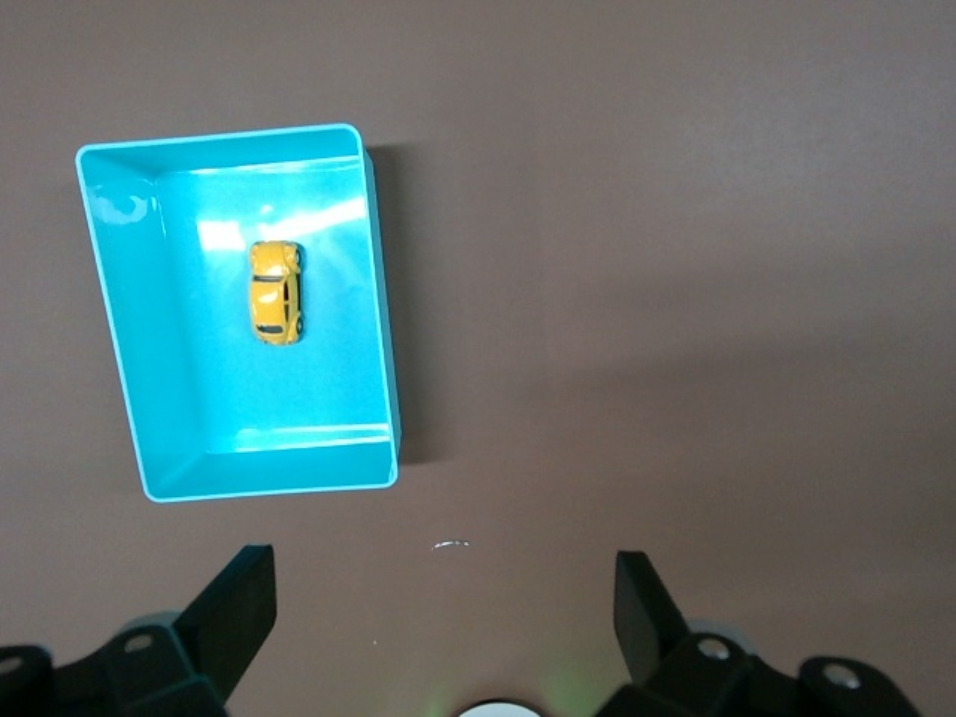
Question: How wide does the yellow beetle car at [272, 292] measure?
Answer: Edge to edge, the yellow beetle car at [272, 292] spans 4.7 centimetres.

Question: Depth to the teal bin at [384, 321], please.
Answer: The picture puts the teal bin at [384, 321] at a depth of 54.9 centimetres.

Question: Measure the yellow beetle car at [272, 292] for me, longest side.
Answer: Based on the photo, the length of the yellow beetle car at [272, 292] is estimated at 10.3 centimetres.

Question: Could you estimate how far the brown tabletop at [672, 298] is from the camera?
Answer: The brown tabletop at [672, 298] appears at a camera distance of 60.7 centimetres.

